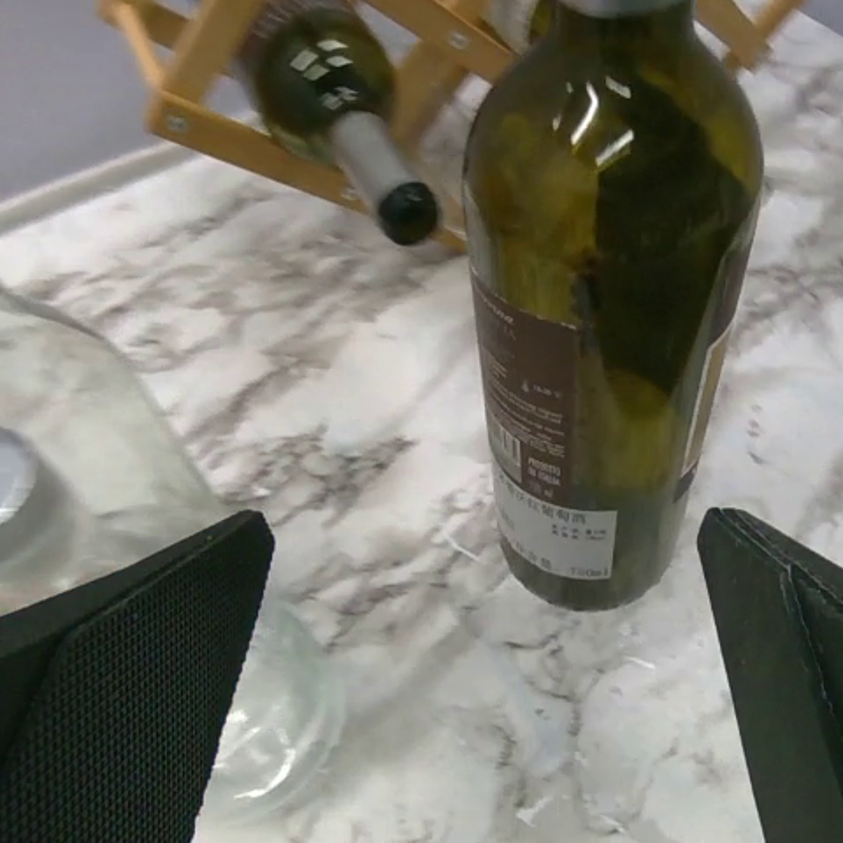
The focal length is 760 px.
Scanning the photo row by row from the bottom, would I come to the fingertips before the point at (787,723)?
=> No.
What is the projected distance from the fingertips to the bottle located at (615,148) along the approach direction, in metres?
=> 0.068 metres.
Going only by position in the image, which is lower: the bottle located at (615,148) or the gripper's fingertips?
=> The gripper's fingertips.
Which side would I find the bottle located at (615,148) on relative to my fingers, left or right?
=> Right.
